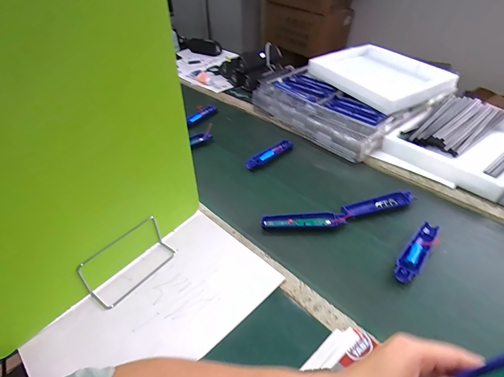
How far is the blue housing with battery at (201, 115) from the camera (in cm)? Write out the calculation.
Edge pixels: (186, 123), (216, 107)
Actual size ≈ 11.3 cm
Size in pixels = sqrt((216 - 186)^2 + (123 - 107)^2) = 34 px
Focal length ≈ 310 px
Depth = focal length * actual size / size in pixels = 310 * 11.3 / 34 = 103.0 cm
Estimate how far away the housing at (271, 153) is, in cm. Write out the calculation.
Edge pixels: (246, 166), (292, 143)
Actual size ≈ 14.0 cm
Size in pixels = sqrt((292 - 246)^2 + (166 - 143)^2) = 51 px
Depth = focal length * actual size / size in pixels = 310 * 14.0 / 51 = 85.1 cm
